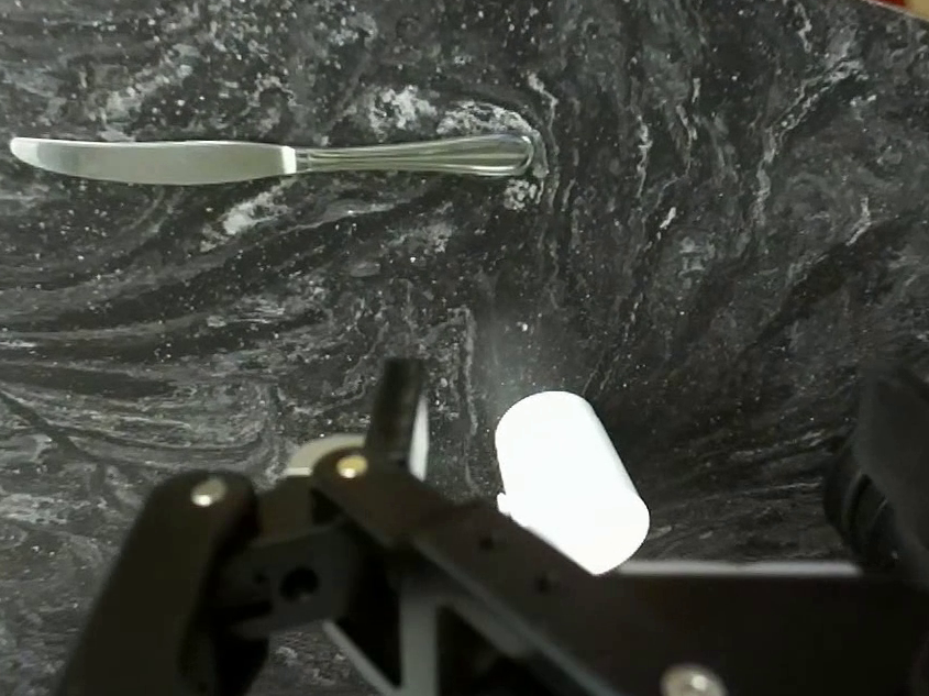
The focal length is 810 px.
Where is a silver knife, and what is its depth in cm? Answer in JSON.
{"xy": [280, 161], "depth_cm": 36.6}
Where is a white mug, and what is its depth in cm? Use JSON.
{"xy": [570, 481], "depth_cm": 42.4}
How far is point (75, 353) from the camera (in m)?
0.41
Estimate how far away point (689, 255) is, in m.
0.45
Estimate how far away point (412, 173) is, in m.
0.39
